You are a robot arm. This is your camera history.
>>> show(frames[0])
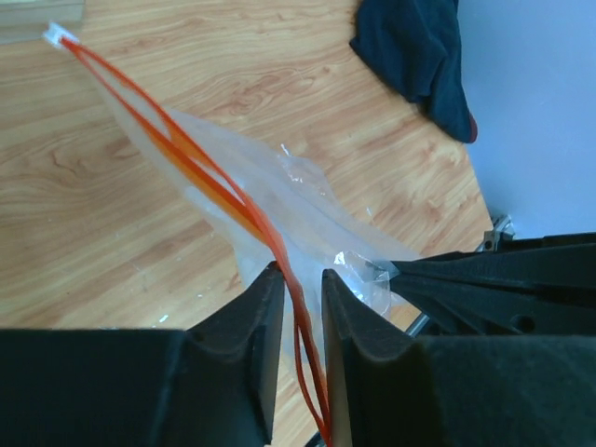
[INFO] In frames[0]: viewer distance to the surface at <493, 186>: 73.1 cm
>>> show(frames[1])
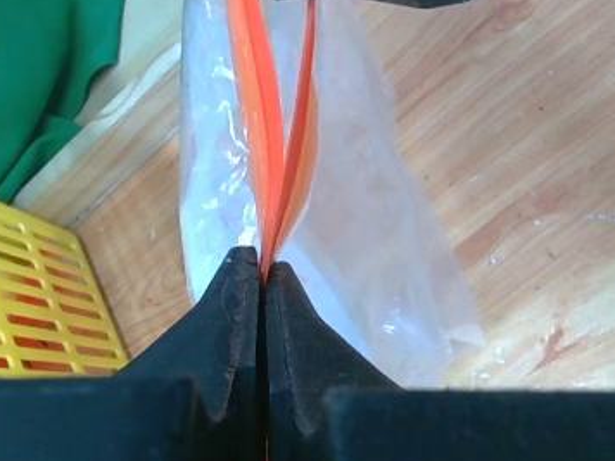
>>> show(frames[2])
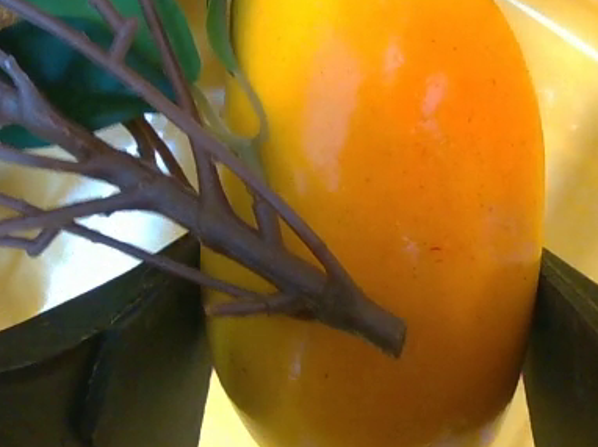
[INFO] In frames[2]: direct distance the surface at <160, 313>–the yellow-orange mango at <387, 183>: 4.4 cm
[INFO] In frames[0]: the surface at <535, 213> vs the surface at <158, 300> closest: the surface at <158, 300>
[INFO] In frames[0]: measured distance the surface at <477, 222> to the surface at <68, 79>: 63.8 cm
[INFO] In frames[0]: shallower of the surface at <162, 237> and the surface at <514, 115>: the surface at <162, 237>
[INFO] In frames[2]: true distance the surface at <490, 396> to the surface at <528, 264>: 2.4 cm
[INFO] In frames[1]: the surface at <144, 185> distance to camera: 47.9 cm
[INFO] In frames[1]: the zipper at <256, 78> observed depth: 15.0 cm
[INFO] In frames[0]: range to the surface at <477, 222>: 66.1 cm
